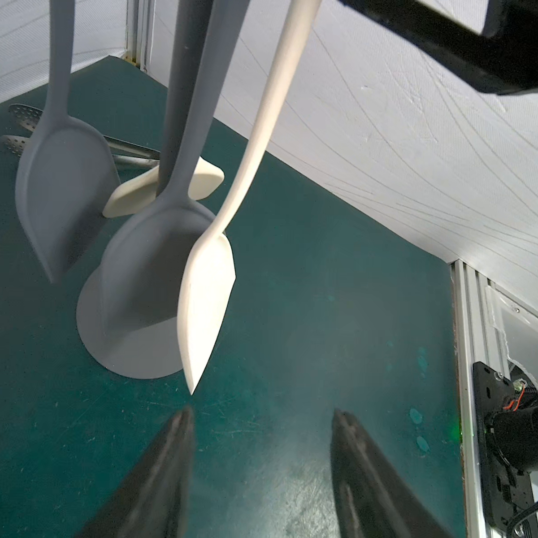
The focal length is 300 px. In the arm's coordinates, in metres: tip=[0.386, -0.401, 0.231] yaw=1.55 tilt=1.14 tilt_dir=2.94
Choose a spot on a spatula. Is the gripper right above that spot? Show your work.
Spatula: at (194, 335)
Where the gripper would land: (172, 475)
Gap right in the image ≈ -0.020 m, after correcting for the viewing angle (in raw pixels, the point is right of the landing spot)
Gap up in the image ≈ 0.045 m
Image right, in the arm's axes = (cos(yaw), sin(yaw)) = (cos(1.55), sin(1.55)) = (0.021, 1.000)
Image up, in the arm's axes = (-sin(yaw), cos(yaw)) = (-1.000, 0.021)
Move = gap right × image right + gap up × image up = -0.020 × (0.021, 1.000) + 0.045 × (-1.000, 0.021) = (-0.045, -0.019) m
New position = tip + move = (0.386, -0.401) + (-0.045, -0.019) = (0.341, -0.420) m
Length of the move = √((-0.045)² + (-0.019)²) = 0.049 m
Lined up (within 0.02 m)? 0.049 ≥ 0.02, so no
